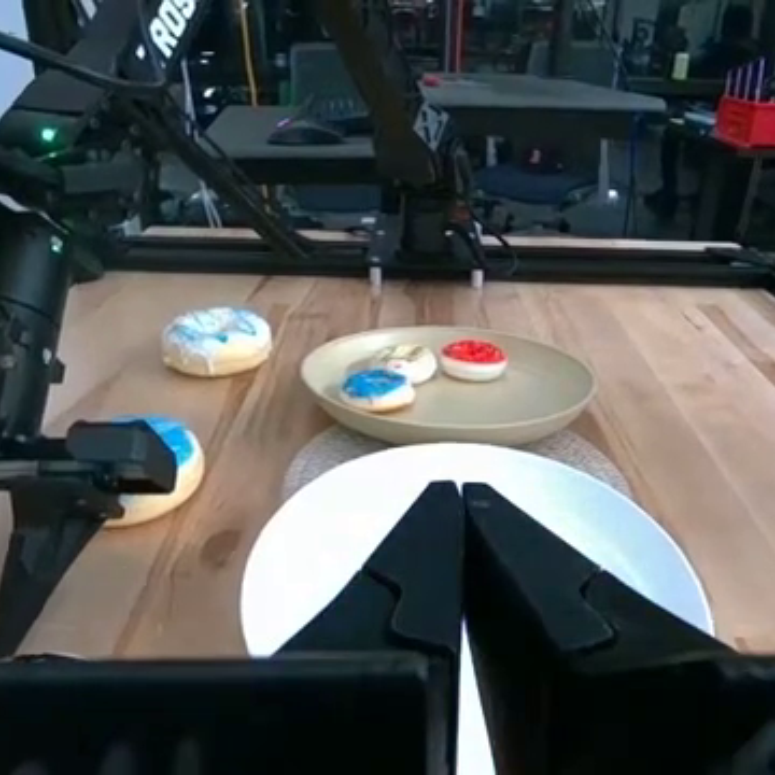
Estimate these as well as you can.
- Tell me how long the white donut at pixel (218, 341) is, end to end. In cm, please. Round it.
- 8cm
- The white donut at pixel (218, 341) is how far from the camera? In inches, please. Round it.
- 21in
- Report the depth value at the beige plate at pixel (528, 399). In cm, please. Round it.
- 48cm
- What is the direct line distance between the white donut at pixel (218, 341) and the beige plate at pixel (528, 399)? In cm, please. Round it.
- 23cm
